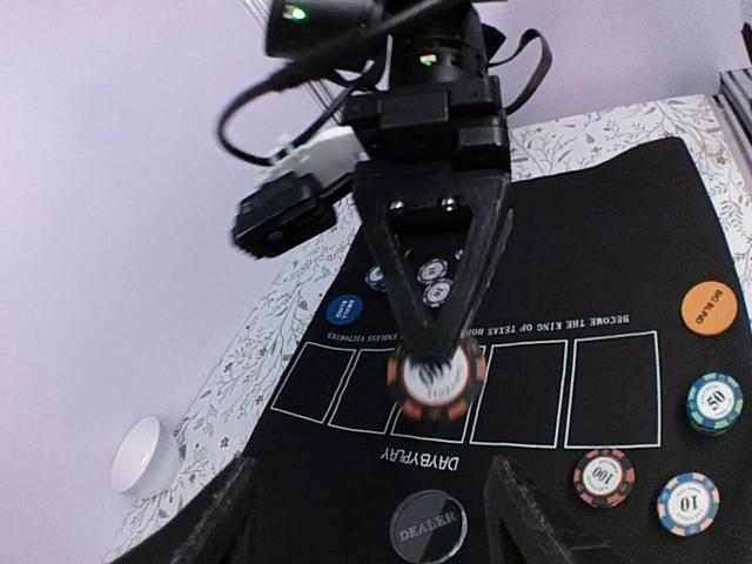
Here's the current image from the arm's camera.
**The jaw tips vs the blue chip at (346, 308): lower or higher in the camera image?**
lower

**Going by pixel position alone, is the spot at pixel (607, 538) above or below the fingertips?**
below

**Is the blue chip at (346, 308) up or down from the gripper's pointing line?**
down

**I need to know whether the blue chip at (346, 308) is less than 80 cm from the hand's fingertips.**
yes

